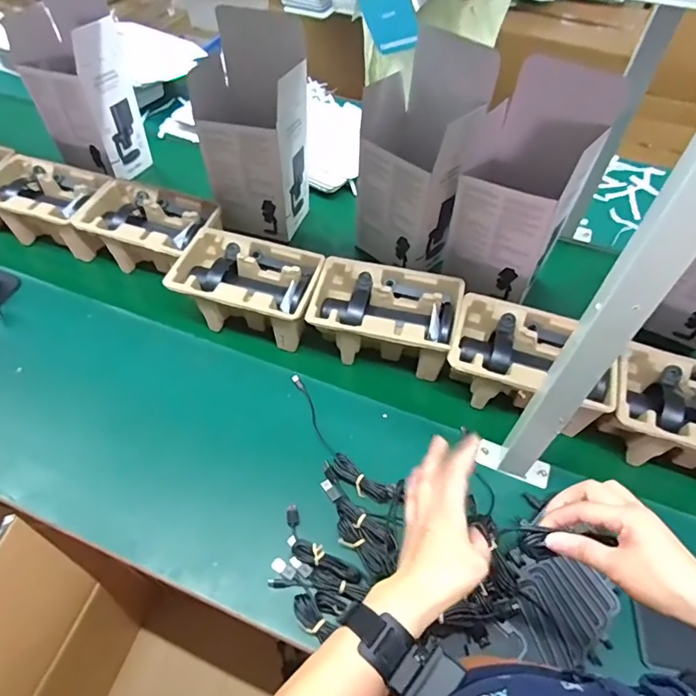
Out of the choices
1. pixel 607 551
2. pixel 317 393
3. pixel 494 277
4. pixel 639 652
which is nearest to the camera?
pixel 607 551

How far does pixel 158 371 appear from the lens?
82.0 cm

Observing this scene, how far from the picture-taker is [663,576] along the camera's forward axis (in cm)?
35.5

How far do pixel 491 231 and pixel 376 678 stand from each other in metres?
0.661

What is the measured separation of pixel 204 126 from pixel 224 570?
2.297ft

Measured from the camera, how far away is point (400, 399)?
819 mm

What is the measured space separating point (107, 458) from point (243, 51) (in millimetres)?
692

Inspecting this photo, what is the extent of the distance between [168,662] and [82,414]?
0.533m

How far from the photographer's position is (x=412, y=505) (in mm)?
464

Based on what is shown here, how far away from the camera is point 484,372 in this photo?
691 mm

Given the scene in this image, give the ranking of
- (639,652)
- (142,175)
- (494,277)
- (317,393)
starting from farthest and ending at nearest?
(142,175)
(494,277)
(317,393)
(639,652)

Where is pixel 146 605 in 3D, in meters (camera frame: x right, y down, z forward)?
(-0.380, 0.485, 0.922)

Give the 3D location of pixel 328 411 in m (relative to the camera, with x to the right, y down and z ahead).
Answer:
(-0.029, 0.097, 0.758)

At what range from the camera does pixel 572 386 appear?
54.5 centimetres

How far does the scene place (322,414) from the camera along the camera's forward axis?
2.470ft

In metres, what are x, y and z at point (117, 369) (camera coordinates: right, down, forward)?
(-0.381, 0.035, 0.816)

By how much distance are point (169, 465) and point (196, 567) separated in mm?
168

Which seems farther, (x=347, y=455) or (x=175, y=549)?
(x=347, y=455)

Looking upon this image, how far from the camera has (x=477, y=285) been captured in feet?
2.948

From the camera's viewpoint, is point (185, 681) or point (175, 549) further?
point (185, 681)

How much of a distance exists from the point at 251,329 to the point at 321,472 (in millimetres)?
294

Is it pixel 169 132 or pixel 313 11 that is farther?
pixel 313 11

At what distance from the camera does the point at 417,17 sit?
3.833 ft
